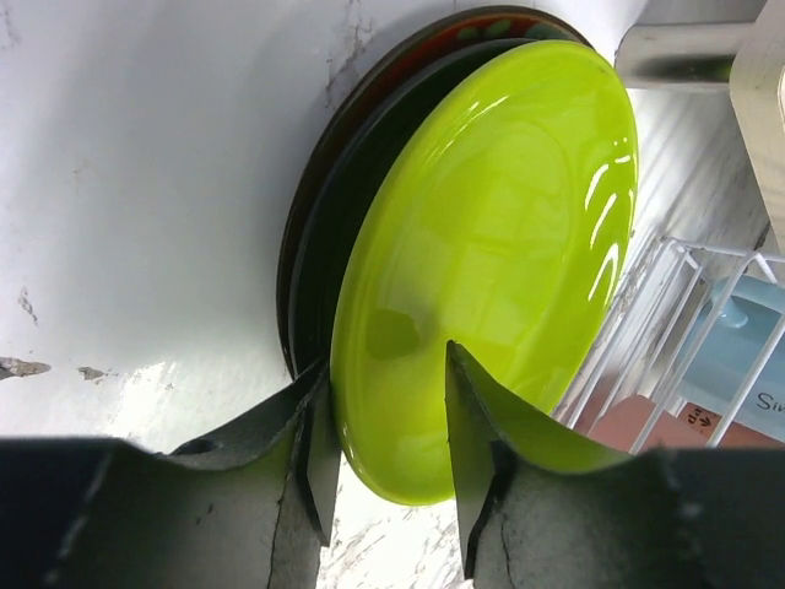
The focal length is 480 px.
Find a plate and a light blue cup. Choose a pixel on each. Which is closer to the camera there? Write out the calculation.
Plate: pixel (494, 236), depth ≈ 16.9 cm
Light blue cup: pixel (753, 309), depth ≈ 29.1 cm
Comparison: 16.9 < 29.1
Closer to the camera: plate
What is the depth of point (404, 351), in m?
0.15
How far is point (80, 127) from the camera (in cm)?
10.6
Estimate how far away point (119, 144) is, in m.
0.11
